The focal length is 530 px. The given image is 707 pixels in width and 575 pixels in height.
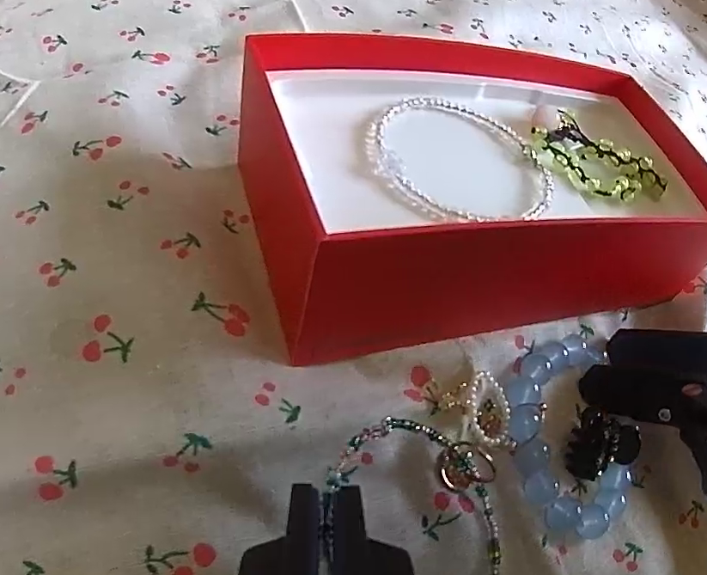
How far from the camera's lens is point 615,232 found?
146 mm

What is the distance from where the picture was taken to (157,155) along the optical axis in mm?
184

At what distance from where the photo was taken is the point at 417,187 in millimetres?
161

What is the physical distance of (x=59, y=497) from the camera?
0.11 m

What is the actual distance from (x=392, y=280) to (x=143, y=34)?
200mm

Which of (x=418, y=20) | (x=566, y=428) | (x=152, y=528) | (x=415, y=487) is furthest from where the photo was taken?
(x=418, y=20)

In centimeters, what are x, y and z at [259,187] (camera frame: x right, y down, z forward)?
(-2.9, -3.2, 16.6)

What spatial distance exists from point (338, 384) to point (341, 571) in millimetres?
76

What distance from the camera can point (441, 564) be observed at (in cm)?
13.3

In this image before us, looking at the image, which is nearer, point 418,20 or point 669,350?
point 669,350

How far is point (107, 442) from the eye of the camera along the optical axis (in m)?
0.12

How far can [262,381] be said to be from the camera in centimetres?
14.4

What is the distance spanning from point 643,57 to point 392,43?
1.040ft

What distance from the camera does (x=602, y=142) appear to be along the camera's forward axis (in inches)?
7.58

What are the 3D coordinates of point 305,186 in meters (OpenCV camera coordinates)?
(-0.011, -0.023, 0.119)

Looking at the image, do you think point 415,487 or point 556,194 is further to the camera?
point 556,194

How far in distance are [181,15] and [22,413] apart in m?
0.22

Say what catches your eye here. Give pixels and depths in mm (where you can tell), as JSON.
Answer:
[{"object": "green beaded bracelet", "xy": [493, 552]}, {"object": "small black charm", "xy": [599, 443], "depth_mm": 157}, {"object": "gold ring", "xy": [461, 469]}]
